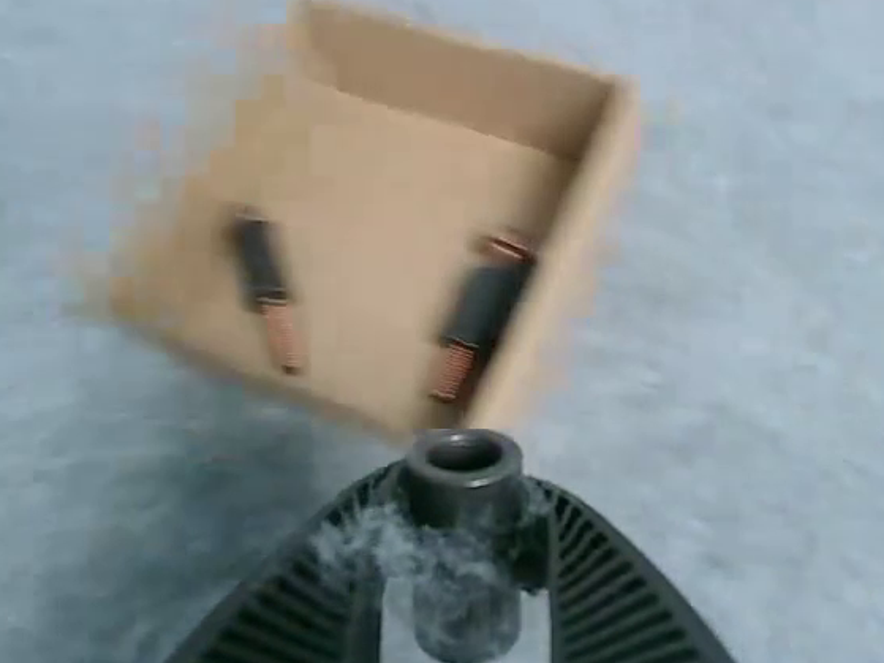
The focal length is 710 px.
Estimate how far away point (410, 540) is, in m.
0.106
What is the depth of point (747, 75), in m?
0.327
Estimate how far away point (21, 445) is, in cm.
27.9
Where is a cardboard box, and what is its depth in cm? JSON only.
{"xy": [396, 140], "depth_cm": 32.5}
